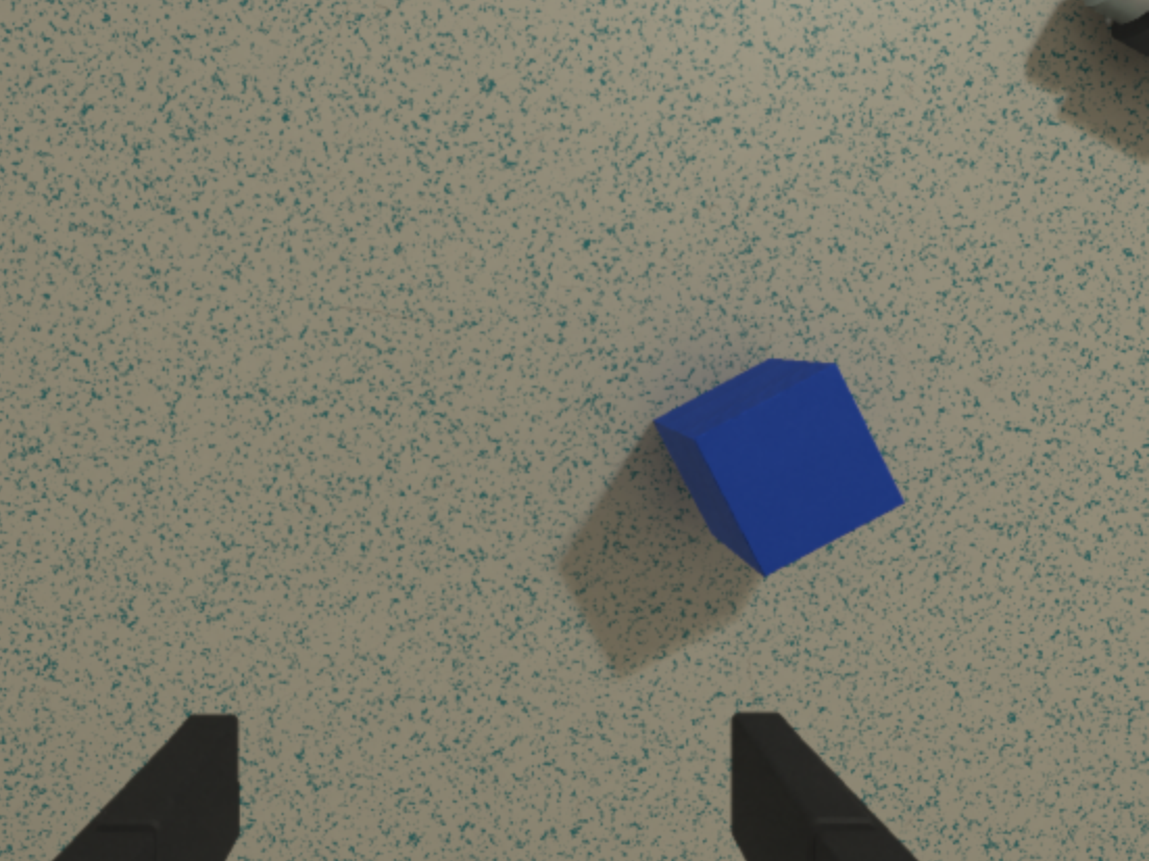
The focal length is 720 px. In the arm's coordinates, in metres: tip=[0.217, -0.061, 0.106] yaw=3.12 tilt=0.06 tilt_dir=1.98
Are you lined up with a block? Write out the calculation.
Block: at (778, 461)
Spot straight below the gripper: (478, 625)
Gap right in the picture ≈ 0.065 m
Gap up in the picture ≈ 0.050 m
Picture right, in the arm's axes = (cos(yaw), sin(yaw)) = (cos(3.12), sin(3.12)) = (-1.000, 0.022)
Picture up, in the arm's axes = (-sin(yaw), cos(yaw)) = (-0.022, -1.000)
Move = gap right × picture right + gap up × picture up = 0.065 × (-1.000, 0.022) + 0.050 × (-0.022, -1.000) = (-0.066, -0.049) m
Goal = tip + move = (0.217, -0.061) + (-0.066, -0.049) = (0.151, -0.110) m
Length of the move = √((-0.066)² + (-0.049)²) = 0.082 m
Lined up (within 0.02 m)? 0.082 ≥ 0.02, so no
